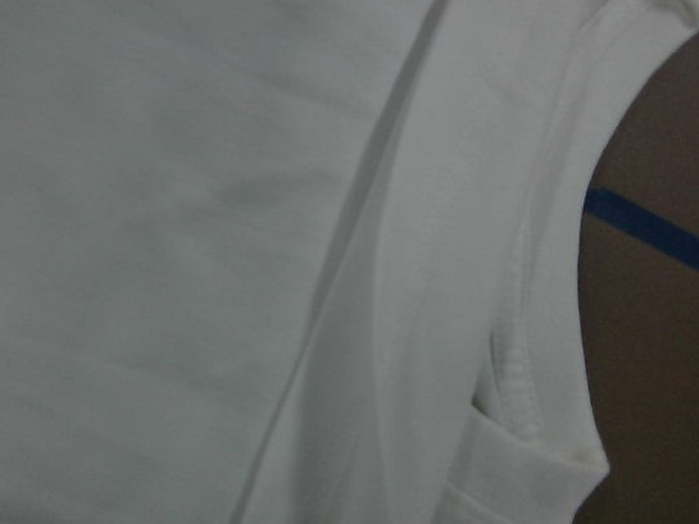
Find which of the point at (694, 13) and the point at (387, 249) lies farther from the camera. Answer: The point at (694, 13)
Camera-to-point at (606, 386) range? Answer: About 17.4 cm
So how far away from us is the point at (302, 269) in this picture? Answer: About 15.9 cm
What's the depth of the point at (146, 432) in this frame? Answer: About 14.7 cm
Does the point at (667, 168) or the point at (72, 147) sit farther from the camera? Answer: The point at (667, 168)
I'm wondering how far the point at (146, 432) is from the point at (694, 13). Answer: About 21.1 cm
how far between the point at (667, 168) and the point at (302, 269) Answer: About 12.1 cm
